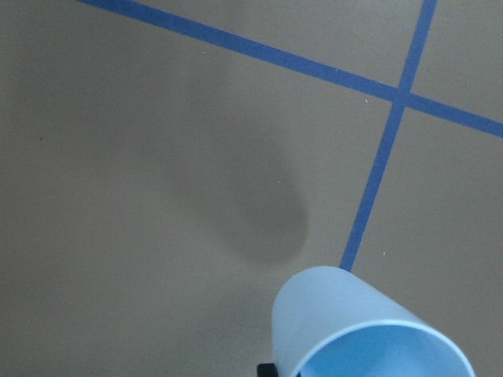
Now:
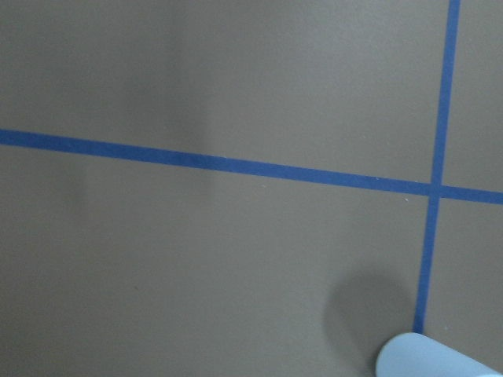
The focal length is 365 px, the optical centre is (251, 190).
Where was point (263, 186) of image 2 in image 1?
[202, 51]
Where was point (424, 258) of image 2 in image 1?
[375, 171]
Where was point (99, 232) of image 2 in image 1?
[9, 67]
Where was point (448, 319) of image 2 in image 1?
[390, 245]
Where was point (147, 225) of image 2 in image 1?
[64, 69]
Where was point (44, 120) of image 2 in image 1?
out of view
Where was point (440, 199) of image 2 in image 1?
[405, 108]
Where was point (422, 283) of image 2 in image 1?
[367, 199]
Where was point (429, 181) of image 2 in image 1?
[397, 86]
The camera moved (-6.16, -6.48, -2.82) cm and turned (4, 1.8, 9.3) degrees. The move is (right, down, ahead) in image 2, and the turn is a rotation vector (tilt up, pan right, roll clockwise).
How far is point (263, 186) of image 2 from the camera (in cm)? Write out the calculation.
Match in image 1: (202, 51)
Lens distortion: small
With the camera's turn undone = (202, 51) rotated by (-4, -1.8, -9.3) degrees = (172, 89)
Parallax in y = 89 - 186 = -97 px
Pixels from centre = 89 - 190 = -101 px
Depth = (focal length * move down - pixels from centre * move ahead) / parallax = (365 * (-6.48) - (-101) * (-2.82)) / (-97) = (-2365.2 - 284.82) / (-97) = -2650.02 / (-97) = 27.3 cm
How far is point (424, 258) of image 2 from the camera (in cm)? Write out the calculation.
Match in image 1: (375, 171)
Lens distortion: small
With the camera's turn undone = (375, 171) rotated by (-4, -1.8, -9.3) degrees = (359, 178)
Parallax in y = 178 - 258 = -80 px
Pixels from centre = 178 - 190 = -12 px
Depth = (focal length * move down - pixels from centre * move ahead) / parallax = (365 * (-6.48) - (-12) * (-2.82)) / (-80) = (-2365.2 - 33.84) / (-80) = -2399.04 / (-80) = 30.0 cm
